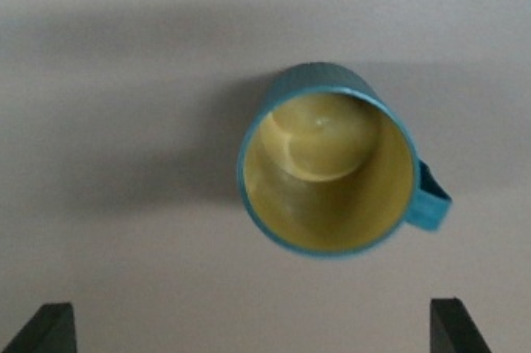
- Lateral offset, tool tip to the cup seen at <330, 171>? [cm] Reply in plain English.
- Compared with the fingertips, the cup seen at <330, 171> sits off to the side by 3.5 cm to the right.
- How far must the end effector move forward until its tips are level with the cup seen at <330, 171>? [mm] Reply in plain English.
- Along the tool axis, the cup seen at <330, 171> sits beyond the tool tip by 208 mm.
